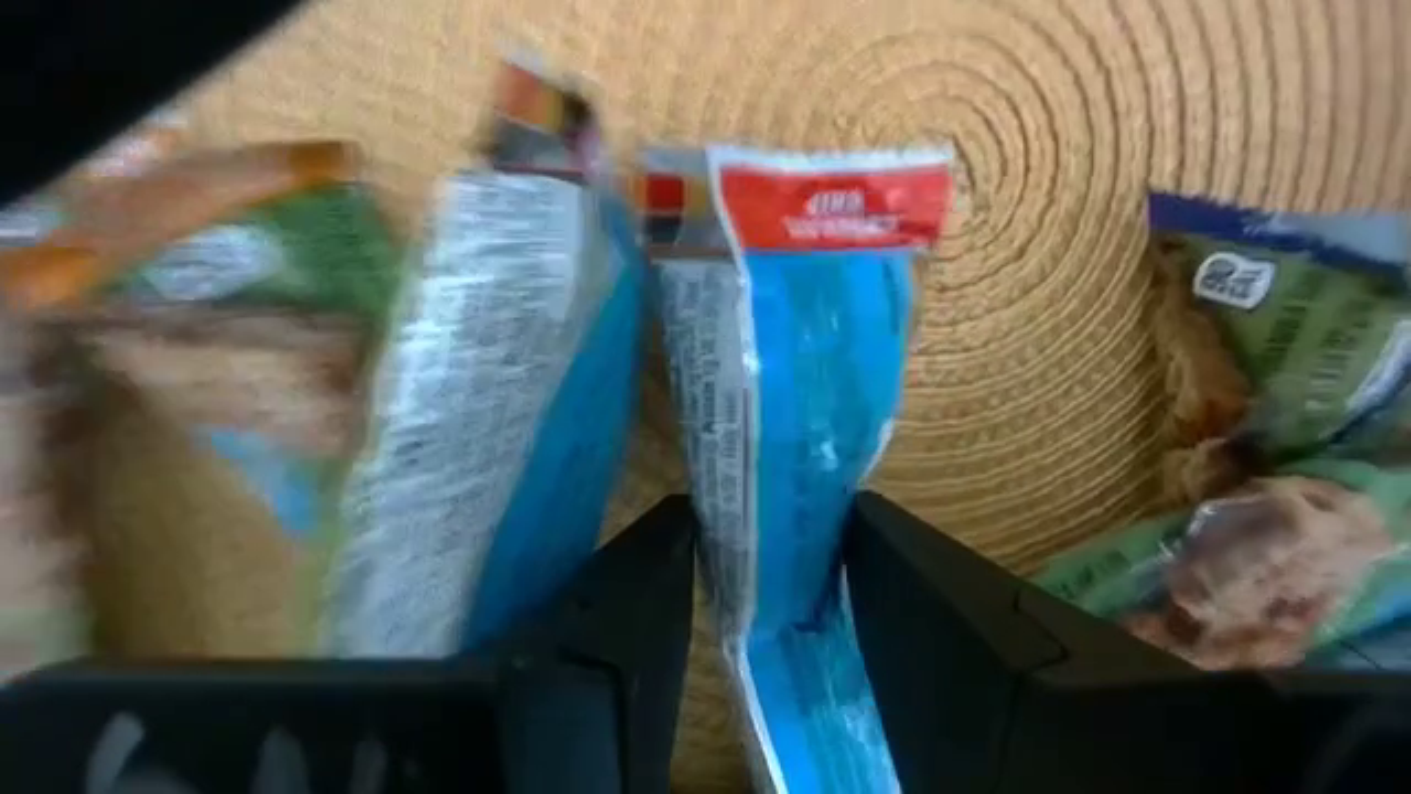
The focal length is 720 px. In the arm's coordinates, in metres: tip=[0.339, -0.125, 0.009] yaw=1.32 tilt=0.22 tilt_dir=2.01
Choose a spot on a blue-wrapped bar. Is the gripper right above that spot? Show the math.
Blue-wrapped bar: at (785, 420)
Going straight down, the gripper lands at: (777, 528)
Offset right in the image ≈ -0.002 m
Offset up in the image ≈ 0.020 m
Image right, in the arm's axes = (cos(yaw), sin(yaw)) = (cos(1.32), sin(1.32)) = (0.248, 0.969)
Image up, in the arm's axes = (-sin(yaw), cos(yaw)) = (-0.969, 0.248)
Move = offset right × image right + offset up × image up = -0.002 × (0.248, 0.969) + 0.020 × (-0.969, 0.248) = (-0.020, 0.003) m
Goal = tip + move = (0.339, -0.125) + (-0.020, 0.003) = (0.319, -0.122) m
Distance to move = √((-0.020)² + 0.003²) = 0.02022 m
Lined up (within 0.02 m)? 0.02022 ≥ 0.02, so no
